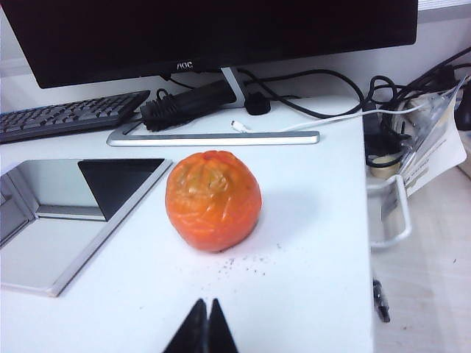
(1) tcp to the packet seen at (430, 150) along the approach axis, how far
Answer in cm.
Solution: 22.3 centimetres
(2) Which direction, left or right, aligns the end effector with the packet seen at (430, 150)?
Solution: right
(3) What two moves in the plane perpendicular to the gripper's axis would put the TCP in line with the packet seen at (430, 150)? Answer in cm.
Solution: right: 18.4 centimetres / down: 6.3 centimetres
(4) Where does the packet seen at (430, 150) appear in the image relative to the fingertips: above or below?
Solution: above
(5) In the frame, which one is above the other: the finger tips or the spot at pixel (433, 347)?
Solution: the finger tips
